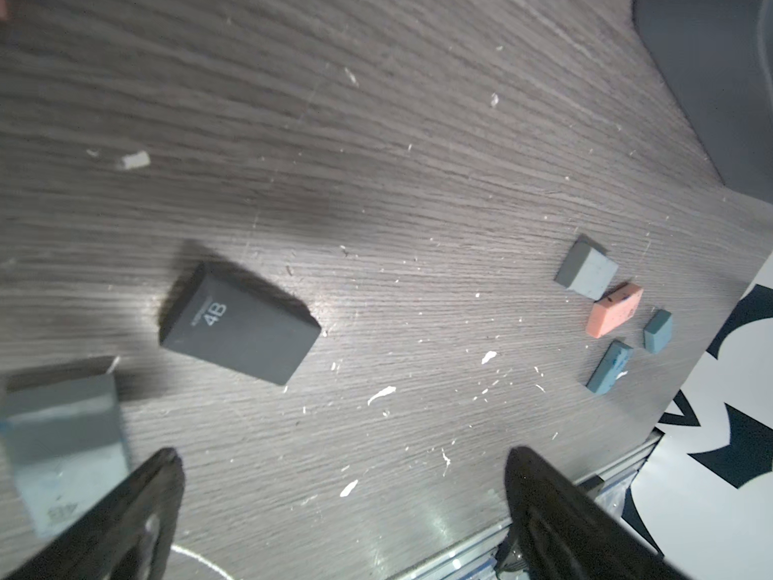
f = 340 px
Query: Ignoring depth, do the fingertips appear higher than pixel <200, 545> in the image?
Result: yes
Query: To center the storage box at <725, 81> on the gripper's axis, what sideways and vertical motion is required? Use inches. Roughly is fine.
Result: right: 7 inches, up: 4 inches
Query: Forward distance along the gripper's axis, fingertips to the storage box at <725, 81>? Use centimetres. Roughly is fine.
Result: 11 centimetres
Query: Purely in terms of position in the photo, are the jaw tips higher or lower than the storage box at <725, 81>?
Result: lower
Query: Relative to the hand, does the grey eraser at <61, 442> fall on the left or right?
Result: left
